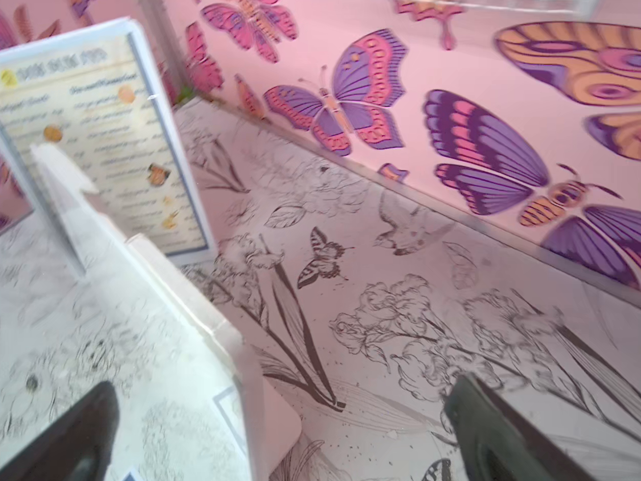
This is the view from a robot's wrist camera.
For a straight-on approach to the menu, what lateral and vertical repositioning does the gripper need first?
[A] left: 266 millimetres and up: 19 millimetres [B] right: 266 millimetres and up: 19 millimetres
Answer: [A]
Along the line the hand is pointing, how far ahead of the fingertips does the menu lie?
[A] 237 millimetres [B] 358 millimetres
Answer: [B]
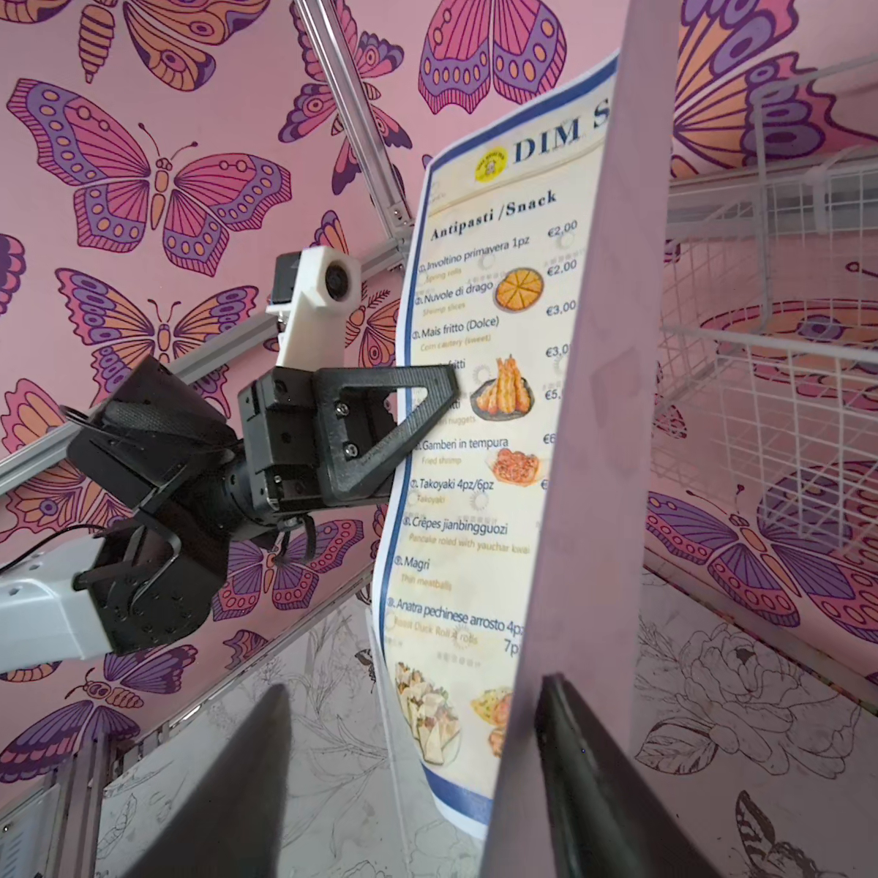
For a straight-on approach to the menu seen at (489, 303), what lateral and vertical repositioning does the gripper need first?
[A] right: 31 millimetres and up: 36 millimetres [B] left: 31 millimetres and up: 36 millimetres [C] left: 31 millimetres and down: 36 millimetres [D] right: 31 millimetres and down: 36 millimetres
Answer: [A]
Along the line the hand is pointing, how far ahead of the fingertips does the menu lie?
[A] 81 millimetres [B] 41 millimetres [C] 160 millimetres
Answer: [C]
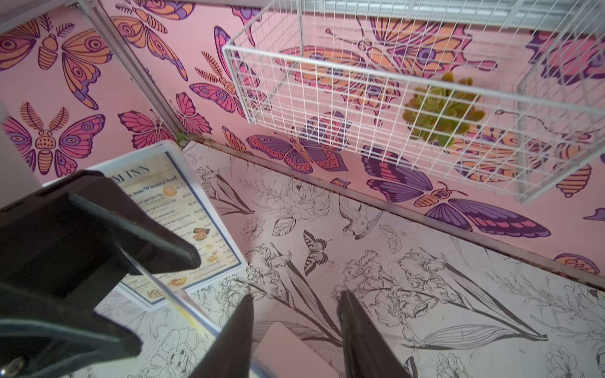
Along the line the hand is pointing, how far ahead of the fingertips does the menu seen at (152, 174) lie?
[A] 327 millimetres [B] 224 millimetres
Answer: [B]
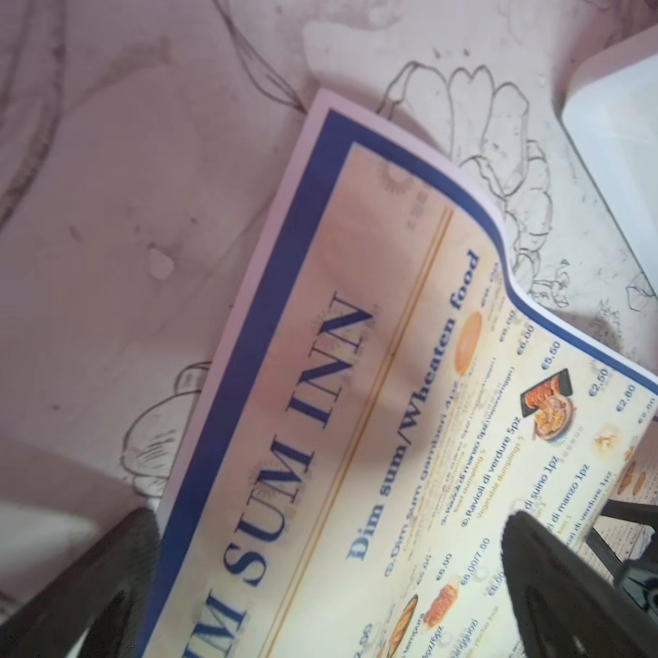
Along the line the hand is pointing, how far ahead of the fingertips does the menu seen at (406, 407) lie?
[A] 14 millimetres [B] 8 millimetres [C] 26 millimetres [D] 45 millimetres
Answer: [C]
